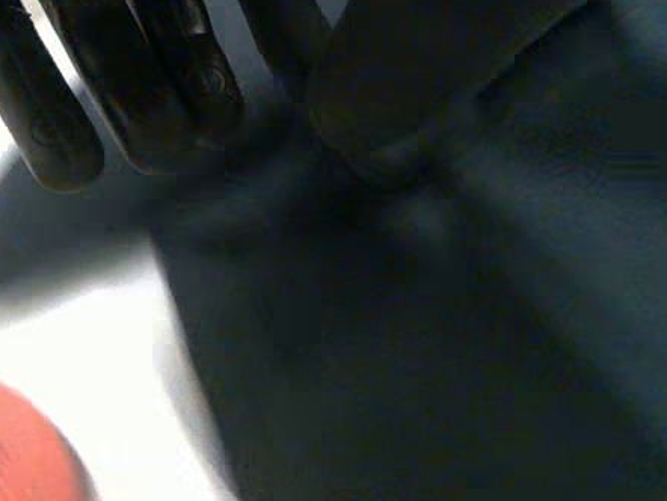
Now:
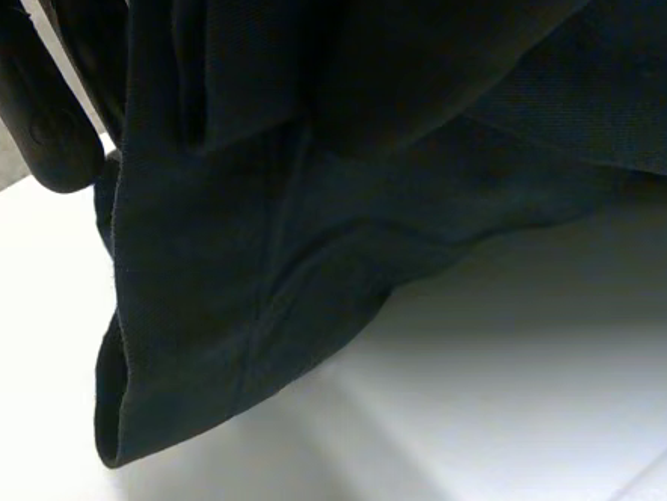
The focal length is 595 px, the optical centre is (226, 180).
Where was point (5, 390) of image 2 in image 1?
out of view
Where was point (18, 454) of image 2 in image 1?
out of view
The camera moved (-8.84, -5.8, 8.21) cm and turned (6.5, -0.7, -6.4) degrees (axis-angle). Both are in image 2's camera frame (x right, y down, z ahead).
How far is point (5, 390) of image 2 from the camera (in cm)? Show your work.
Same point in image 1: out of view, so can't triangulate
Depth ~ 32.6 cm
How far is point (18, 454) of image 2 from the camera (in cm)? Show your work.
Same point in image 1: out of view, so can't triangulate
Depth ~ 28.0 cm
